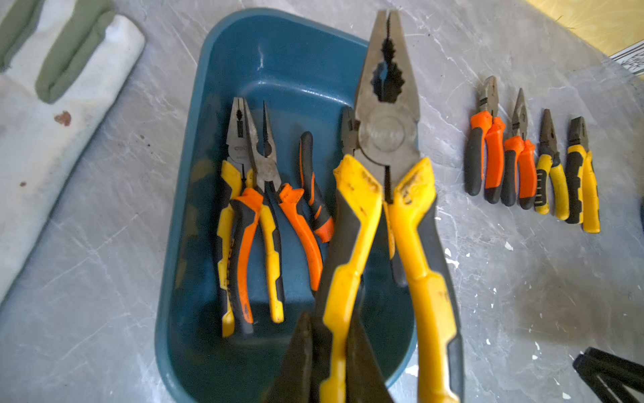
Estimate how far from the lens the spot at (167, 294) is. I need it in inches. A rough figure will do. About 5 inches
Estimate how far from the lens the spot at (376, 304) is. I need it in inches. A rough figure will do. About 8 inches
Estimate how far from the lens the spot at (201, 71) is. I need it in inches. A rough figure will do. About 5 inches
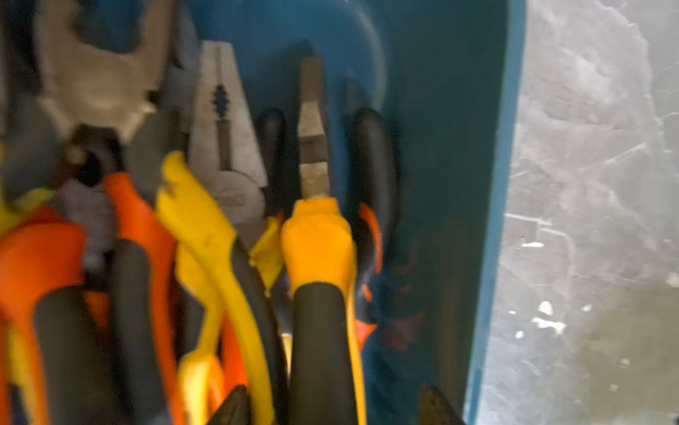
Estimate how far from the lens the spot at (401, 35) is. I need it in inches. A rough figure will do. About 5 inches
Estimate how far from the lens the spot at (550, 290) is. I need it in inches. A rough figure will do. About 7 inches
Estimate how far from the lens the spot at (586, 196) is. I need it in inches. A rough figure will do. About 7 inches
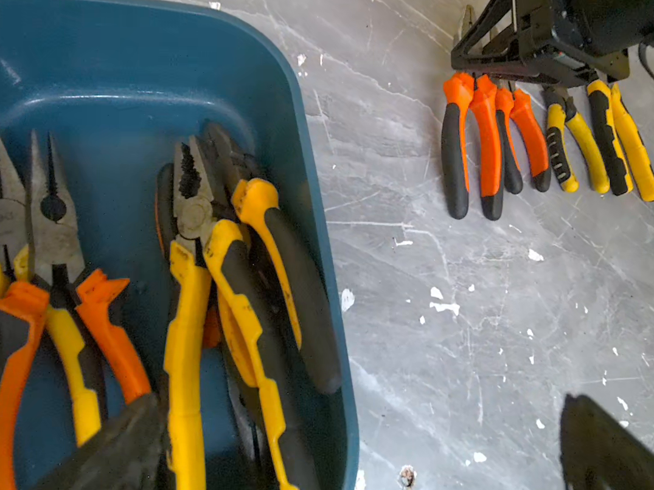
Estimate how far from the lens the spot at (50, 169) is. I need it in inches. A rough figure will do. About 8 inches
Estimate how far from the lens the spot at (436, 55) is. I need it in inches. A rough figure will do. About 13 inches
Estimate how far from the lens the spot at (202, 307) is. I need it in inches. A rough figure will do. About 8 inches
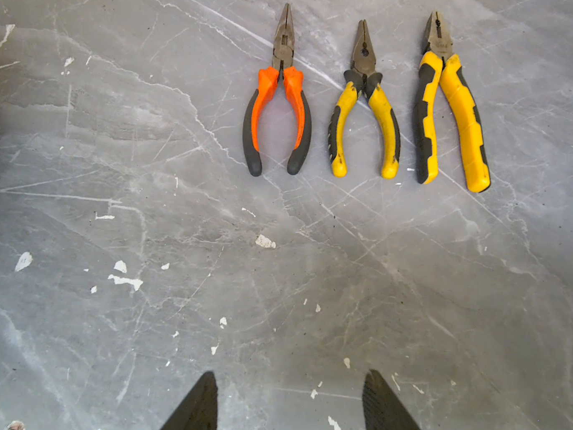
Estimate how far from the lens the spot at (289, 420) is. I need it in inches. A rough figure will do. About 7 inches
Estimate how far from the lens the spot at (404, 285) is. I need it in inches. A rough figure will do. About 8 inches
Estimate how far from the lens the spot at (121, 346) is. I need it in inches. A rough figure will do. About 7 inches
